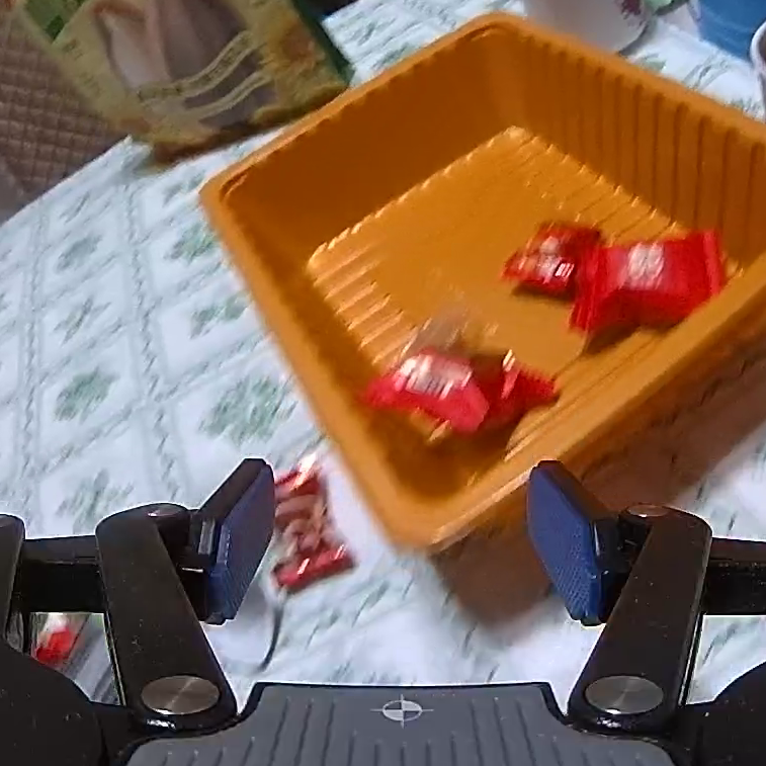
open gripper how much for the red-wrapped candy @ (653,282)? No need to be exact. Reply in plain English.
The width across the red-wrapped candy @ (653,282) works out to 35 mm.
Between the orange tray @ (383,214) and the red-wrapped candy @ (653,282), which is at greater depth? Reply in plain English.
As for the orange tray @ (383,214) and the red-wrapped candy @ (653,282), the farther away is the orange tray.
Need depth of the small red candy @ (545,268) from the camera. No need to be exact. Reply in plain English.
The depth at the small red candy @ (545,268) is 343 mm.
